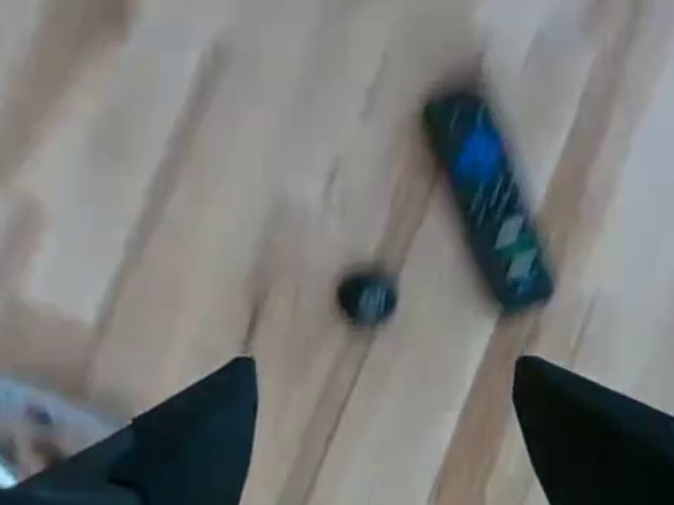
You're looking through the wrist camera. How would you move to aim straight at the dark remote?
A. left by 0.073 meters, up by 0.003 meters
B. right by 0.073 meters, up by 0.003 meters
B
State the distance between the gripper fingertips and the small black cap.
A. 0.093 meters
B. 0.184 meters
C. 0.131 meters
B
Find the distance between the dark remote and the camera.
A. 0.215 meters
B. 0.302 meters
B
